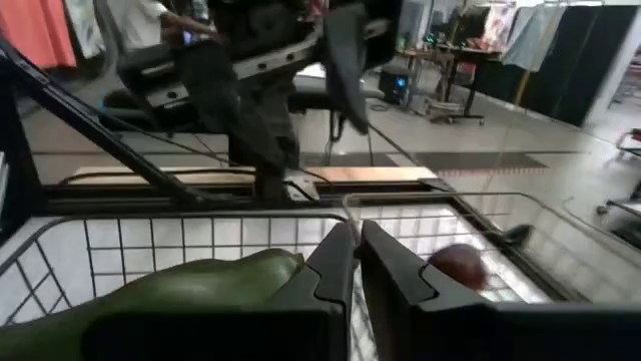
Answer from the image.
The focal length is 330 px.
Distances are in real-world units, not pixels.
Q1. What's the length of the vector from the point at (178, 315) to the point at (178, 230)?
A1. 529mm

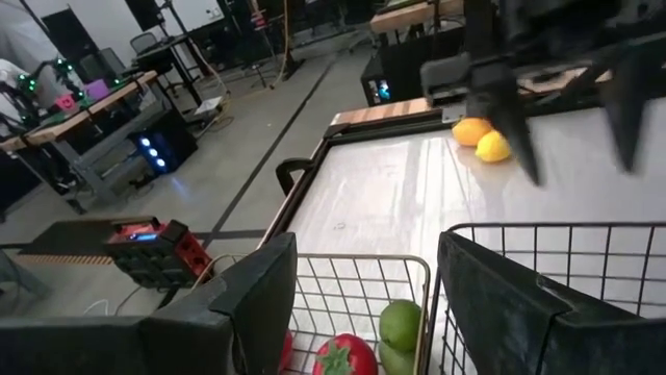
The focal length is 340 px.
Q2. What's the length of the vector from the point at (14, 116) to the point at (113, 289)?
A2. 1992mm

